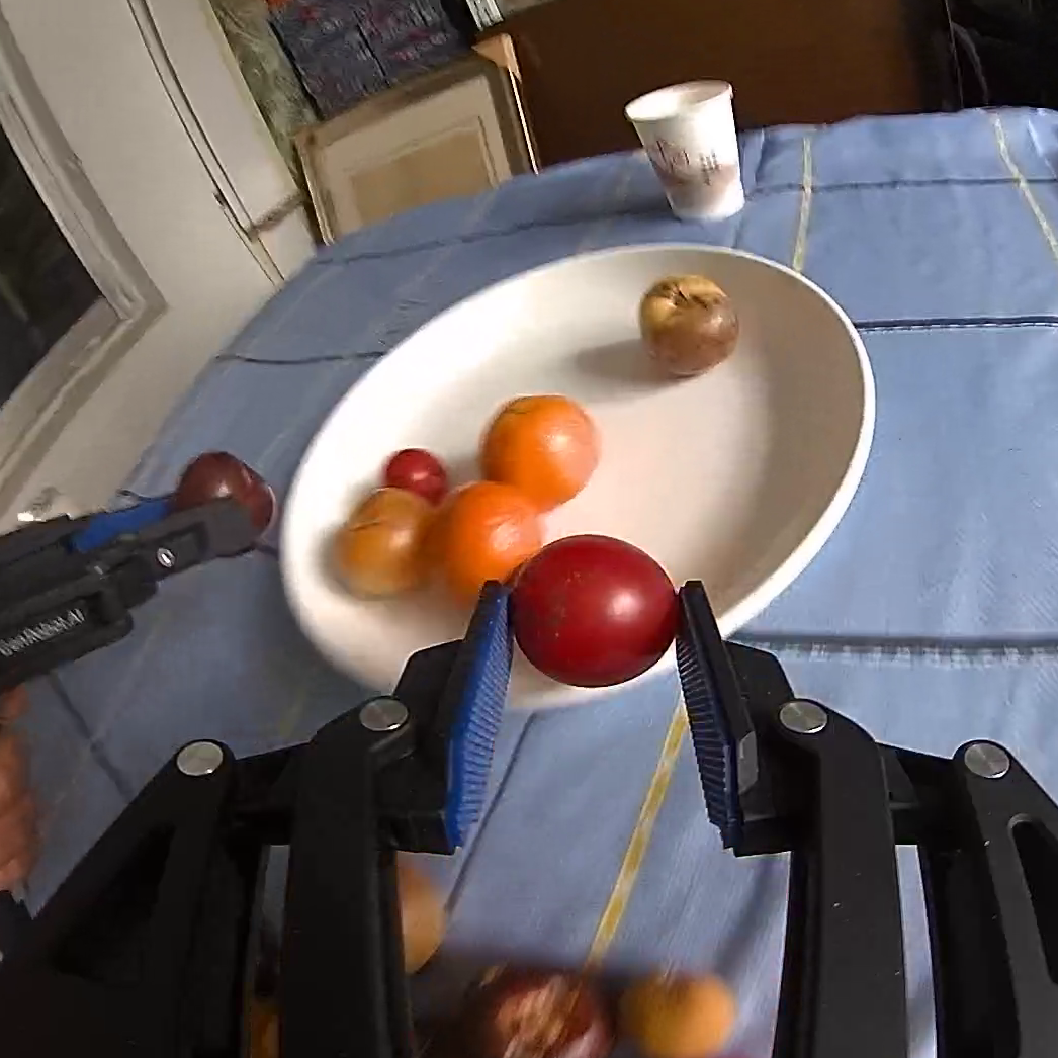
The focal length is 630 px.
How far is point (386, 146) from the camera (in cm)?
128.8
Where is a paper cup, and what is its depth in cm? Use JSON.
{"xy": [684, 123], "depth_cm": 35.7}
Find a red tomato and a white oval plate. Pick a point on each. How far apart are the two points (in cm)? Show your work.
Red tomato: at (594, 603), depth ≈ 11.0 cm
White oval plate: at (729, 470), depth ≈ 24.0 cm
Difference in the image plane ≈ 5.5 cm
Depth difference = 24.0 − 11.0 = 13.0 cm
Straight-line distance = √(difference in the image plane² + depth difference²) = √(5.5² + 13.0²) = 14.1 cm
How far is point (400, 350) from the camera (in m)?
0.334
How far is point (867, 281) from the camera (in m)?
0.305
